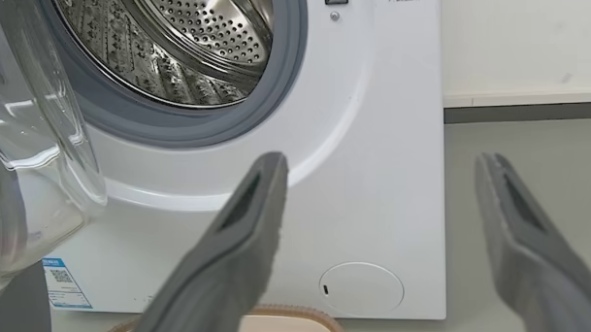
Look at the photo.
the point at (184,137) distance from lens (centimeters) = 58.9
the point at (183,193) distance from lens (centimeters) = 63.5
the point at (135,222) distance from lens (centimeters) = 66.5
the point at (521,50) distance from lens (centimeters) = 98.9
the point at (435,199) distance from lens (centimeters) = 53.3
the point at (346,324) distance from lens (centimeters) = 72.6
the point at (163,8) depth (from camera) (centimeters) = 90.1
